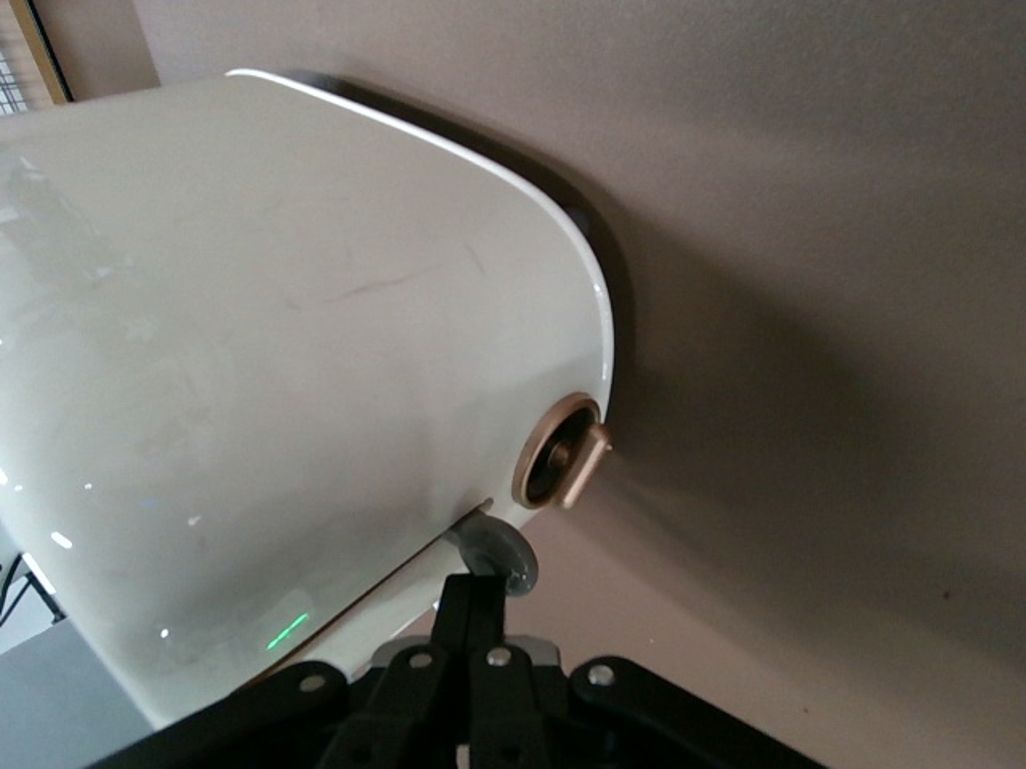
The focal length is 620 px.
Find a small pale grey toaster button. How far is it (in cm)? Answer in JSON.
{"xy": [502, 553], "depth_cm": 15.4}
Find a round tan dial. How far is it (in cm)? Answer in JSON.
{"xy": [563, 455], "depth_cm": 18.9}
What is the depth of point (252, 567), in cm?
11.9
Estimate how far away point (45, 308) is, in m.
0.119
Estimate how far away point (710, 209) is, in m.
0.167
